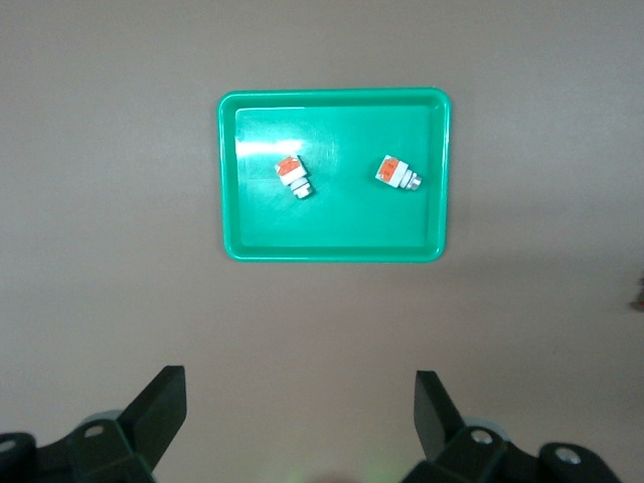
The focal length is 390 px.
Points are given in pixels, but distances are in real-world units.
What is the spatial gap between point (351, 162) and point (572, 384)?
519 mm

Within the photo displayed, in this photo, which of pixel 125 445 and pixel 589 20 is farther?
pixel 589 20

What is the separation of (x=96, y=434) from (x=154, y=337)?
0.61m

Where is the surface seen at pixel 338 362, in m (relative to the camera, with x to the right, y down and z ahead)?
(0.023, 0.197, 0.656)

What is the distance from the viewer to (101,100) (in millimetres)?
593

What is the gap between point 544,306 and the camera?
623 millimetres

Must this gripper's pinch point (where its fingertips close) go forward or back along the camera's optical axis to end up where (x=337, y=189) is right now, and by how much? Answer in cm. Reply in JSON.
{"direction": "forward", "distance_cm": 43.9}

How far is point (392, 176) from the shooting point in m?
0.56

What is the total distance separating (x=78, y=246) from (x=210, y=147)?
0.28 metres

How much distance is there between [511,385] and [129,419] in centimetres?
67.6

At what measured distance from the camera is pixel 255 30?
0.57 metres

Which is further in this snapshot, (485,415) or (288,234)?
(485,415)

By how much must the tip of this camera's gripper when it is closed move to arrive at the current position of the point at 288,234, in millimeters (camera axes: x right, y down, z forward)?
(-48, -79, 457)

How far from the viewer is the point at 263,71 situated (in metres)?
0.58

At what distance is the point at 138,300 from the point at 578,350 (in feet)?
2.40

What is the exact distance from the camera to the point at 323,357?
65.6 centimetres

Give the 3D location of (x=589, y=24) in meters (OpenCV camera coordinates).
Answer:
(0.371, -0.311, 0.544)

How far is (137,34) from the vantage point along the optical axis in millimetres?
574

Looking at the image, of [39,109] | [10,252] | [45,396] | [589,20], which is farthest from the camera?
[45,396]

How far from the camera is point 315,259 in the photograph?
0.60 meters

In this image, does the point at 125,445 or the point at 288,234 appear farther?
the point at 288,234

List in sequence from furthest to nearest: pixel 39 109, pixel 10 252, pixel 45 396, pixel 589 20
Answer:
pixel 45 396 > pixel 10 252 > pixel 39 109 > pixel 589 20

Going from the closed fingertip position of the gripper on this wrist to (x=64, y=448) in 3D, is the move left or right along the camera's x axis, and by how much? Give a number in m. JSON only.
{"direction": "left", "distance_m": 0.057}

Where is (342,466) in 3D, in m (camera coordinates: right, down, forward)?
(0.031, 0.394, 0.693)

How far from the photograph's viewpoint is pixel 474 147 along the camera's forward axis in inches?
22.93

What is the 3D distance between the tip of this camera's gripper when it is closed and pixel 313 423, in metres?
0.57

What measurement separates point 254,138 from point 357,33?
0.701 ft
